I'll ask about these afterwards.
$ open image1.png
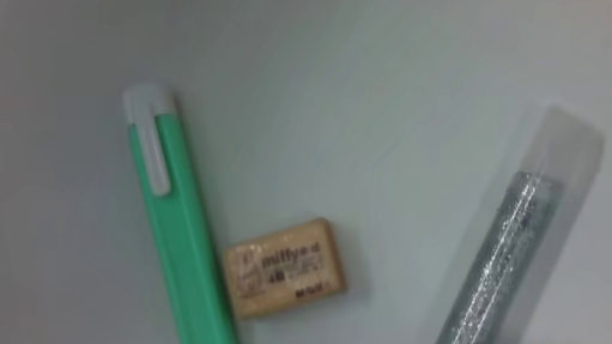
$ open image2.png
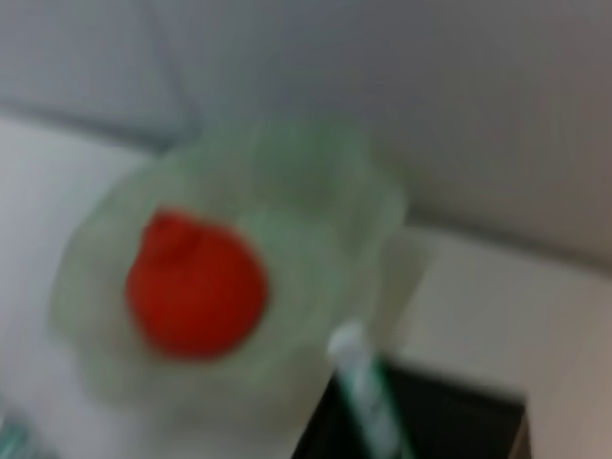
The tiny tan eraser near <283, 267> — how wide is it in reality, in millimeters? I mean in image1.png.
22
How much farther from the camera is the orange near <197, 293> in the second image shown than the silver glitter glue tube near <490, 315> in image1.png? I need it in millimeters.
220
